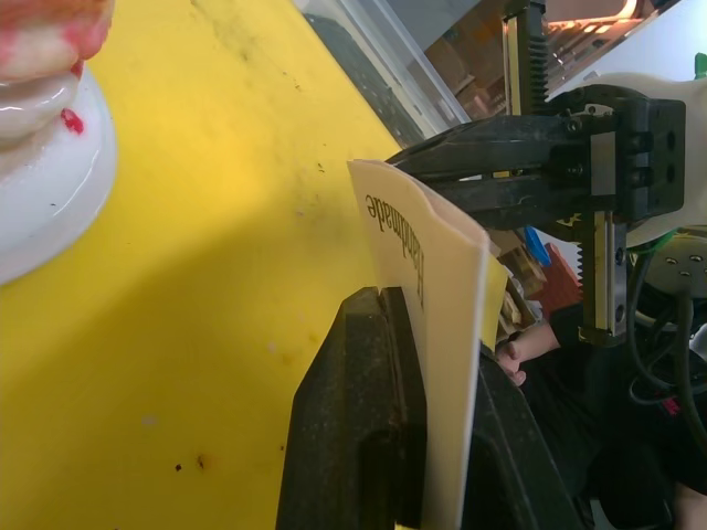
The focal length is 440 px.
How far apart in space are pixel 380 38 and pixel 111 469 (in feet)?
1.216

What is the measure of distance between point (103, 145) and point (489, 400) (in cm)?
12.0

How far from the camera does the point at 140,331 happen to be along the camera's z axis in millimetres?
111

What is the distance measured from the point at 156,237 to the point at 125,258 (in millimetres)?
13

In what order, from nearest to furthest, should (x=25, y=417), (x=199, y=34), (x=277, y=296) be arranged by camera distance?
(x=25, y=417) < (x=277, y=296) < (x=199, y=34)

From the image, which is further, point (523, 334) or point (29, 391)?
point (523, 334)

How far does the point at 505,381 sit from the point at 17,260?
98mm

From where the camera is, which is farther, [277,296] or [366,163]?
[277,296]

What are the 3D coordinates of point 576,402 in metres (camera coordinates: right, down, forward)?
(0.534, 0.325, 1.053)

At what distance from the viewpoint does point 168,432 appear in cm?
10.3

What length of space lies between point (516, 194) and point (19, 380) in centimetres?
12.8

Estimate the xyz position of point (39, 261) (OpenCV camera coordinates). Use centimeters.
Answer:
(-6.9, -0.2, 9.4)

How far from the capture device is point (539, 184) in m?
0.128

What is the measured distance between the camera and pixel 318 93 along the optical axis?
0.280 m

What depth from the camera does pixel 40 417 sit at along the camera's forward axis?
0.086m

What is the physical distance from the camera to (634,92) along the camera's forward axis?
14.0 centimetres

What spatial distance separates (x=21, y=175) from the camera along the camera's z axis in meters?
0.099

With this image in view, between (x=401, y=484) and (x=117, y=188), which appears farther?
(x=117, y=188)

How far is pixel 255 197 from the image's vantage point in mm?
176

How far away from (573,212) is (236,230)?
0.114m

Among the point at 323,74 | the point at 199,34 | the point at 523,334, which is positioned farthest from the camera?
the point at 523,334

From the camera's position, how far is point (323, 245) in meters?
0.195

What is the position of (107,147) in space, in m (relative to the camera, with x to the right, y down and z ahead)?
(-0.070, -0.034, 0.122)
